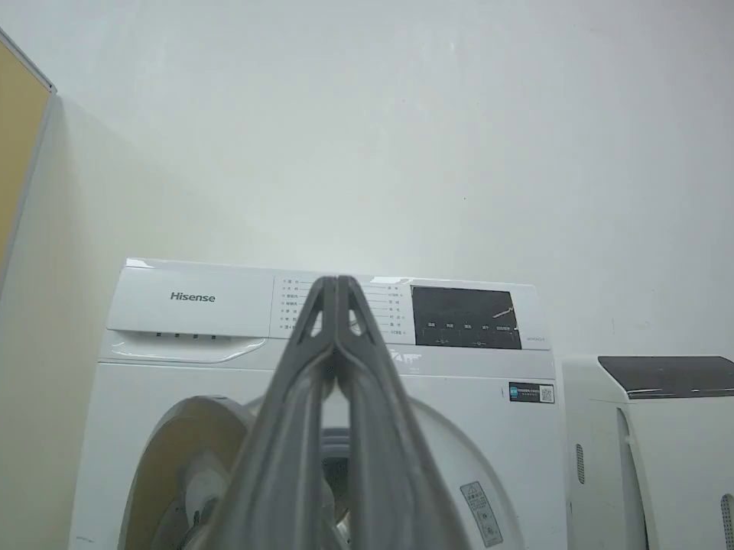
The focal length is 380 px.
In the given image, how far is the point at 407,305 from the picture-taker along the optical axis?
0.531 m

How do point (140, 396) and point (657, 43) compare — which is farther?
point (657, 43)

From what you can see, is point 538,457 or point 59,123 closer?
point 538,457

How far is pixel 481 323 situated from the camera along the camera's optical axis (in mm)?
539

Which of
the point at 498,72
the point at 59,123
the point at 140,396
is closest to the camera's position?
the point at 140,396

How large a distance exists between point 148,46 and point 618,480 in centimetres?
161.1

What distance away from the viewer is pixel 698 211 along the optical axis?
1.155m

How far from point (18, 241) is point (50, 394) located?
41.3 centimetres

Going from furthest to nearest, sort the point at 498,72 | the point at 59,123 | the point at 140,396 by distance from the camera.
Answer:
1. the point at 498,72
2. the point at 59,123
3. the point at 140,396

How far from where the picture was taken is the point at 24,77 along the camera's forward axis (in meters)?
0.860

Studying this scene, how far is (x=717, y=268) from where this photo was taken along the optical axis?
44.24 inches

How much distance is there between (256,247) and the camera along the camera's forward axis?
980 millimetres

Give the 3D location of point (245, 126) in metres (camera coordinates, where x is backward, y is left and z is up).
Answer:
(-1.040, 0.350, 0.428)

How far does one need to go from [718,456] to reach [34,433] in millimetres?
1469

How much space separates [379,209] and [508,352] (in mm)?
607

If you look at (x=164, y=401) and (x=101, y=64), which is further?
(x=101, y=64)

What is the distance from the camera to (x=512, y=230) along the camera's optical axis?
1.068 m

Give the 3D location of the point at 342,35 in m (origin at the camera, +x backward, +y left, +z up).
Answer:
(-1.134, 0.076, 0.750)

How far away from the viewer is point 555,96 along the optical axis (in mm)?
1170

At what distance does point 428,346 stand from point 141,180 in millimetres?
907

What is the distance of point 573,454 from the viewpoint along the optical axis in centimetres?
85.1

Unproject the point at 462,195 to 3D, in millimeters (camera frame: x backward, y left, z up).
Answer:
(-1072, -266, 226)

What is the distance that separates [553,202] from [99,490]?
1181 mm
